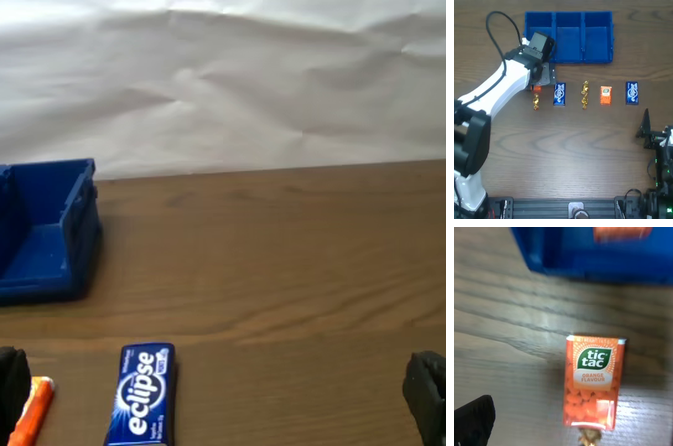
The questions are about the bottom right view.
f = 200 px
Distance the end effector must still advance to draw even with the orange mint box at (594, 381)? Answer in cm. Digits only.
3.9
